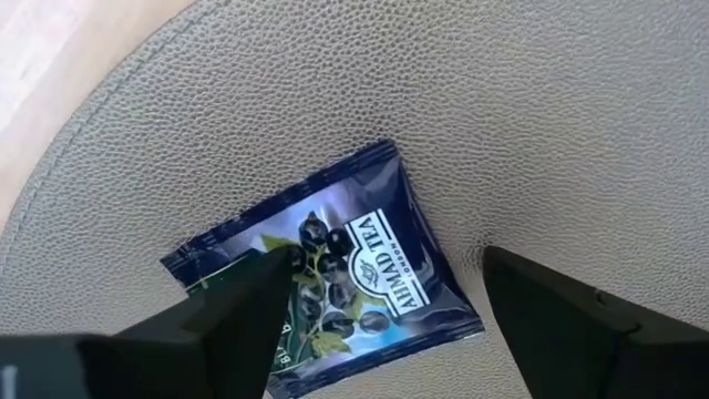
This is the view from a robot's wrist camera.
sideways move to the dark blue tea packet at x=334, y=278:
left 0.017 m
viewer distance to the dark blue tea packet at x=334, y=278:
0.104 m
